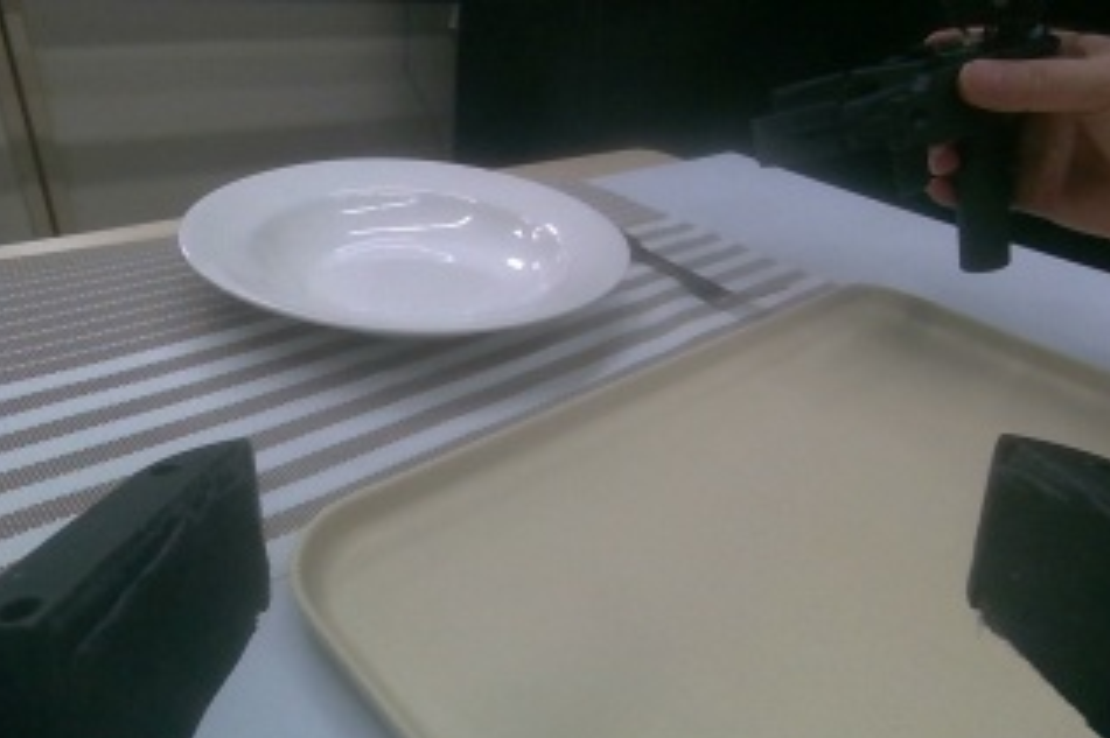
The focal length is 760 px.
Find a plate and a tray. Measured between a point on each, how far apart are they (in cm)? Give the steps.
Plate: at (386, 246), depth ≈ 41.9 cm
Tray: at (639, 610), depth ≈ 22.7 cm
Difference in the image plane ≈ 19.1 cm
Depth difference = 41.9 - 22.7 = 19.2 cm
Straight-line distance = √(difference in the image plane² + depth difference²) = √(19.1² + 19.2²) = 27.1 cm
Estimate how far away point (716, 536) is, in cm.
25.9
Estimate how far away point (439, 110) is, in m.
1.825
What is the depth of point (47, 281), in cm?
36.3
